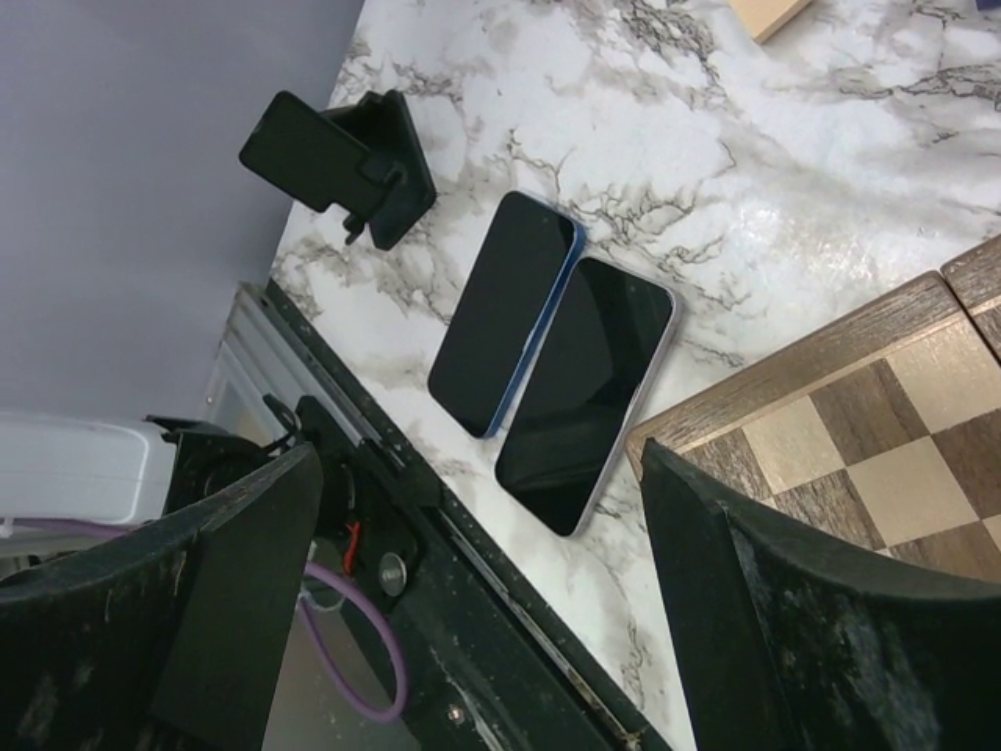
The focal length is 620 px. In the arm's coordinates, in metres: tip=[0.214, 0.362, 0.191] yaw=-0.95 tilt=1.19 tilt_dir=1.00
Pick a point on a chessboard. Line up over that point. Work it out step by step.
Chessboard: at (864, 431)
Where the gripper would land: (734, 467)
Gap right in the picture ≈ 0.050 m
Gap up in the picture ≈ 0.012 m
Picture right, in the arm's axes = (cos(yaw), sin(yaw)) = (cos(-0.95), sin(-0.95)) = (0.582, -0.813)
Picture up, in the arm's axes = (-sin(yaw), cos(yaw)) = (0.813, 0.582)
Move = gap right × picture right + gap up × picture up = 0.050 × (0.582, -0.813) + 0.012 × (0.813, 0.582) = (0.039, -0.034) m
Goal = tip + move = (0.214, 0.362) + (0.039, -0.034) = (0.253, 0.328) m
Length of the move = √(0.039² + (-0.034)²) = 0.052 m
Already lined up (within 0.02 m)? 0.052 ≥ 0.02, so no
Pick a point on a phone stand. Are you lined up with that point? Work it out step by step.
Phone stand: at (377, 176)
Where the gripper would land: (734, 467)
Gap right in the picture ≈ -0.228 m
Gap up in the picture ≈ 0.209 m
Picture right, in the arm's axes = (cos(yaw), sin(yaw)) = (cos(-0.95), sin(-0.95)) = (0.582, -0.813)
Picture up, in the arm's axes = (-sin(yaw), cos(yaw)) = (0.813, 0.582)
Move = gap right × picture right + gap up × picture up = -0.228 × (0.582, -0.813) + 0.209 × (0.813, 0.582) = (0.037, 0.307) m
Goal = tip + move = (0.214, 0.362) + (0.037, 0.307) = (0.251, 0.669) m
Length of the move = √(0.037² + 0.307²) = 0.309 m
Lined up (within 0.02 m)? 0.309 ≥ 0.02, so no
